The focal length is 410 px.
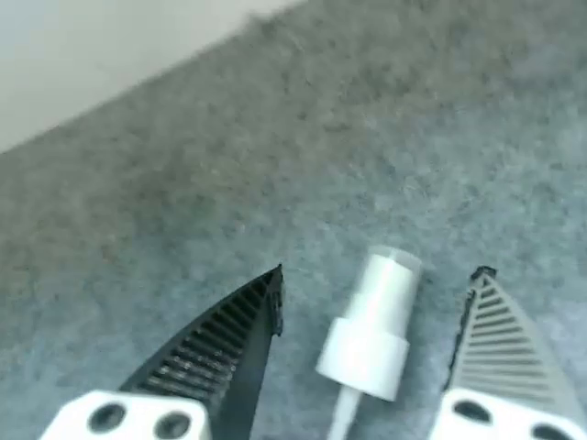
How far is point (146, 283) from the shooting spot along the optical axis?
177 millimetres

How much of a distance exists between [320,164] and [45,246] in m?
0.15

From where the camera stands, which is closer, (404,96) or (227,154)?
(404,96)

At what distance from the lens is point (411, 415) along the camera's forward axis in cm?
12.1

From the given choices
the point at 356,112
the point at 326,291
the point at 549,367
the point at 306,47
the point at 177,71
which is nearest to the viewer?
the point at 549,367

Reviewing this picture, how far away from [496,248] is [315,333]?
0.06 m

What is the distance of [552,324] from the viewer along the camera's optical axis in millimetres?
116

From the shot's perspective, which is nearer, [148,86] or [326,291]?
[326,291]

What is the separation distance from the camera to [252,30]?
8.16 inches

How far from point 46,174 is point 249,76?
0.422 ft

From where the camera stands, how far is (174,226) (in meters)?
0.18

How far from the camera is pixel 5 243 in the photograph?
0.23 metres

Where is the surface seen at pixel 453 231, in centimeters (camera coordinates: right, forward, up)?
(5.2, 13.5, -0.3)

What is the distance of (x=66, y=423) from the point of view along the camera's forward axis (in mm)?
71

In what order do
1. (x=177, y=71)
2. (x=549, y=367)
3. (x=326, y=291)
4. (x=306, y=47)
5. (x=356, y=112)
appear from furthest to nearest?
1. (x=177, y=71)
2. (x=306, y=47)
3. (x=356, y=112)
4. (x=326, y=291)
5. (x=549, y=367)

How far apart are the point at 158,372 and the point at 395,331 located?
0.218 feet

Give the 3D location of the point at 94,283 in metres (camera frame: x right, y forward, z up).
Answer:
(-0.090, 0.188, -0.028)

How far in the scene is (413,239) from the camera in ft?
0.46

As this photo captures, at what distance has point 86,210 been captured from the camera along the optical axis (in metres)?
0.21

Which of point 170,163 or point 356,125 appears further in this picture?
point 170,163

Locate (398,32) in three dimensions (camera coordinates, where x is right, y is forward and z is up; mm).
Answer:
(43, 172, 78)

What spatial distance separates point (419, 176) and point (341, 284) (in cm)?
4.7
